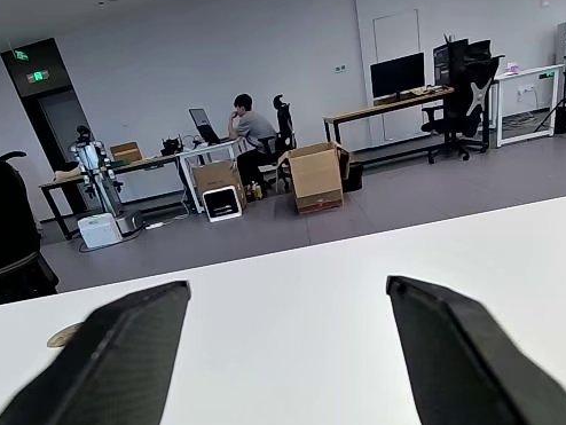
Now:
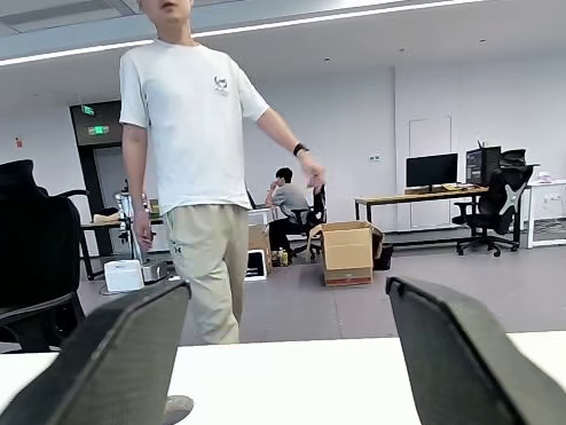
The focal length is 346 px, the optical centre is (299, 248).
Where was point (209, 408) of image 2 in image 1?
hidden
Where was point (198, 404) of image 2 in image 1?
hidden
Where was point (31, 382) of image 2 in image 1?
on the gripper
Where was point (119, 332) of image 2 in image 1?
on the gripper
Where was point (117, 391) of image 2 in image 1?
on the gripper
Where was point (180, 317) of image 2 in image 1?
on the gripper
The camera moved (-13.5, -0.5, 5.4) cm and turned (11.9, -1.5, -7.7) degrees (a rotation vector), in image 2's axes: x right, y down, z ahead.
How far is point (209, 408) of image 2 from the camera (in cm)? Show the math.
In image 1: hidden, so can't triangulate
Depth by eye ≈ 34.1 cm
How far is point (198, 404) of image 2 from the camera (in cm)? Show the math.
In image 1: hidden, so can't triangulate
Depth by eye ≈ 34.9 cm
